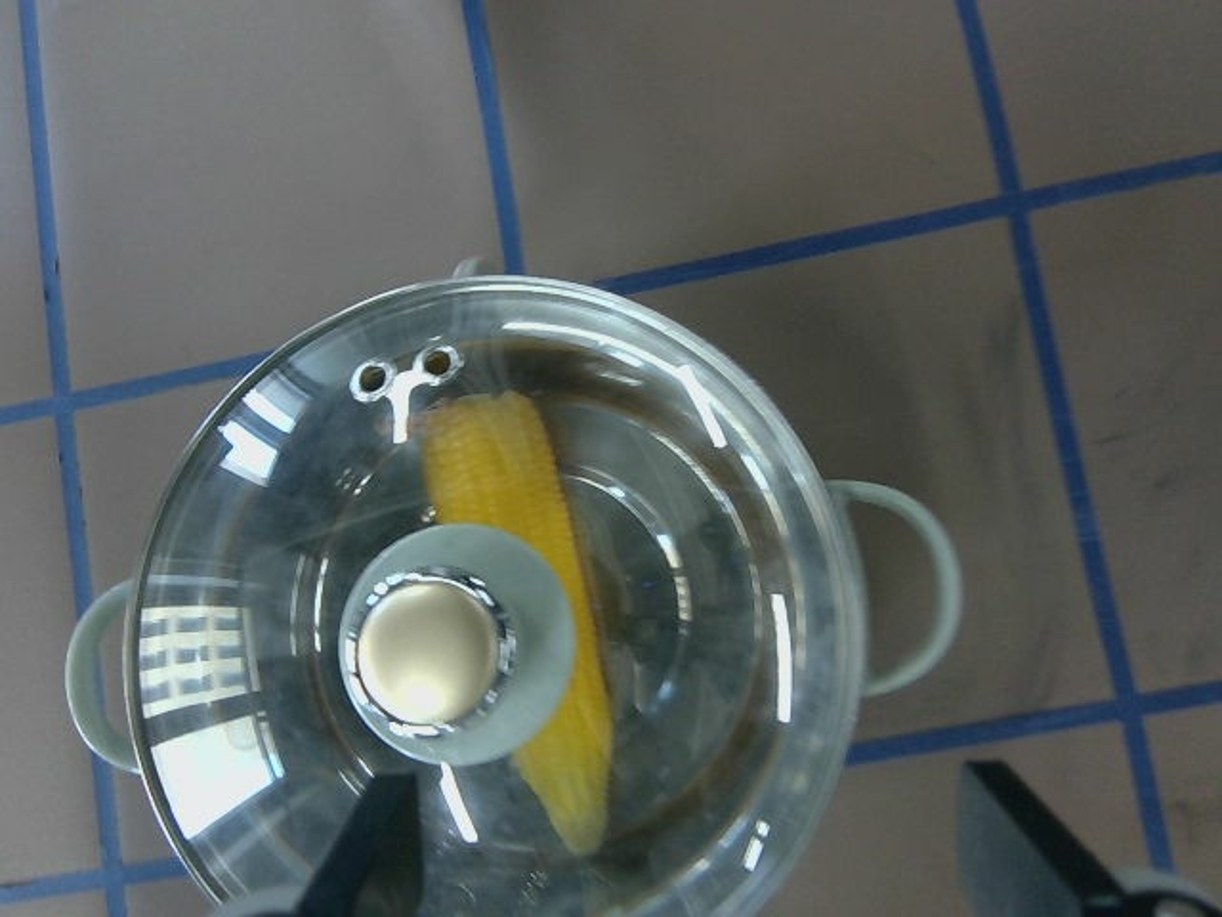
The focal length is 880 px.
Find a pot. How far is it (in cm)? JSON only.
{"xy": [499, 545], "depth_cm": 25.7}
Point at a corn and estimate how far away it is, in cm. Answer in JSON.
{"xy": [489, 463], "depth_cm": 32.7}
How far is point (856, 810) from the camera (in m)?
0.393
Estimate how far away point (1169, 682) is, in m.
0.386
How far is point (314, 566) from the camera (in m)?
0.336
